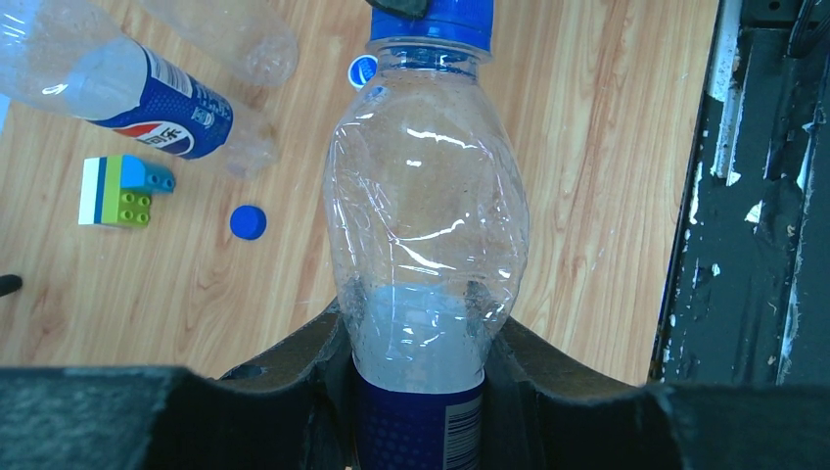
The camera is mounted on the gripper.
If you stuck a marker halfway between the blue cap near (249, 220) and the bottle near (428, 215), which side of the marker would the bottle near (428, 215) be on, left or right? right
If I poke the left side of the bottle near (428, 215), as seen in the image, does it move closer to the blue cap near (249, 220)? no
